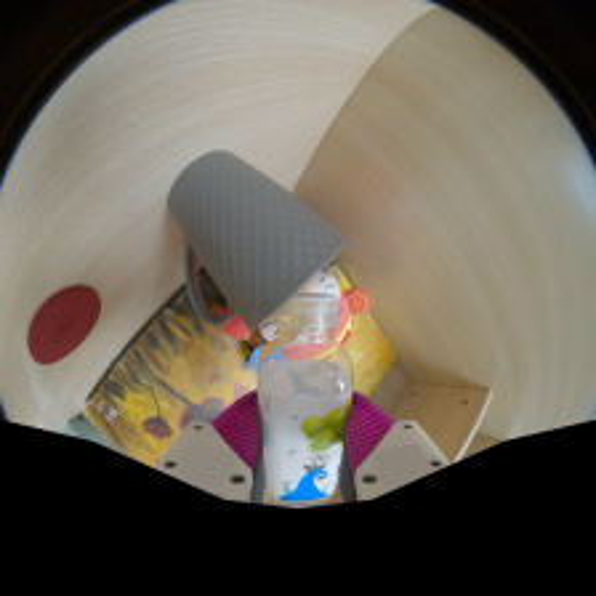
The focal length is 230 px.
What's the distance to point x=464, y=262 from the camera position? Roughly 216 mm from the viewpoint.
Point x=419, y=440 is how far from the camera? Around 78 mm.
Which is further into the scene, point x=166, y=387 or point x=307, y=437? Point x=166, y=387 lies farther out.
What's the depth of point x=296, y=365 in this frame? I'd say 111 mm.
